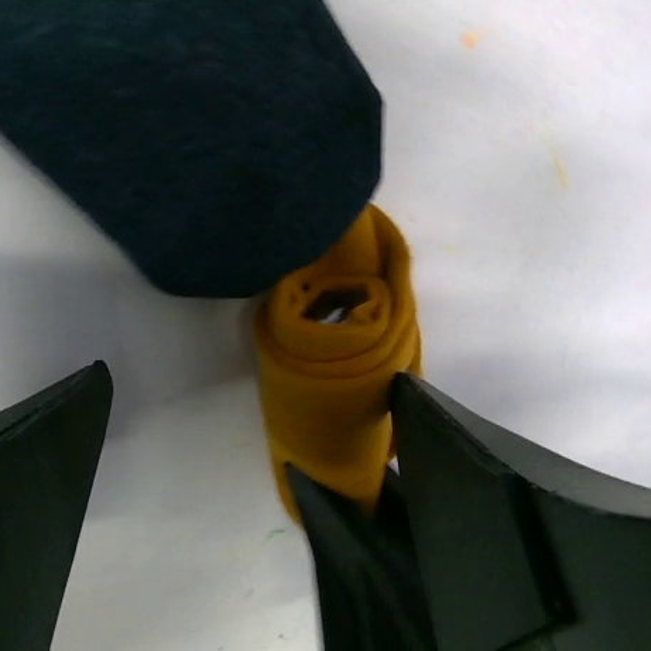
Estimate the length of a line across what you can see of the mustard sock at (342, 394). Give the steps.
Real span ≈ 7.2 cm
Edge pixels: (326, 253), (355, 501)
Span in the image = √((355 - 326)² + (501 - 253)²) = 250 px
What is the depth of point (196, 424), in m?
0.178
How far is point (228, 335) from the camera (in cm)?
17.0
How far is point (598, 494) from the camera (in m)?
0.070
